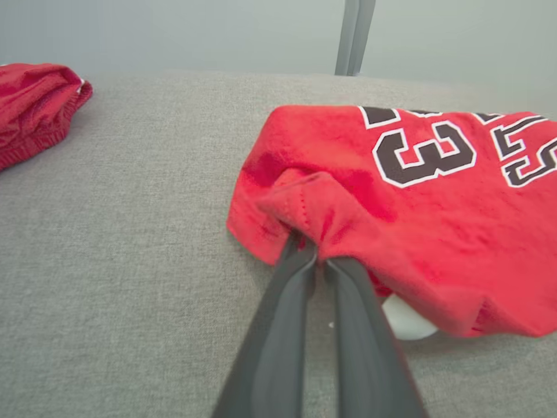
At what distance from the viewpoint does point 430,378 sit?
0.15 metres

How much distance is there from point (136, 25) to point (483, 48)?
823 millimetres

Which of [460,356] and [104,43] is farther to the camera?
[104,43]

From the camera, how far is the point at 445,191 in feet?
0.61

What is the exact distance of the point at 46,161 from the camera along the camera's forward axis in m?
0.24

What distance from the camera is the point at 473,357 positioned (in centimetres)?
15.2

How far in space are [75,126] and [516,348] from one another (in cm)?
38.7

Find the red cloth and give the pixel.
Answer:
[311, 209]

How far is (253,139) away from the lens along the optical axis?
0.26 m

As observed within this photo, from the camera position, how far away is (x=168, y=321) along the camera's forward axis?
16.3 centimetres

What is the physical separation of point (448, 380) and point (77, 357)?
0.642ft

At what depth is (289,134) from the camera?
178 mm

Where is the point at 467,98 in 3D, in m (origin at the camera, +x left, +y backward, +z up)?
(-0.259, -0.353, 0.151)

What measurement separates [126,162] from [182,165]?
4.5 cm

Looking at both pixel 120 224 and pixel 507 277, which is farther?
pixel 120 224

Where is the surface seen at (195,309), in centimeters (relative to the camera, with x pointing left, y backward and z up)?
(4.6, -16.7, -5.7)

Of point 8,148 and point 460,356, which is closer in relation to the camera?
point 460,356

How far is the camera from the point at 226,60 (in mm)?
648
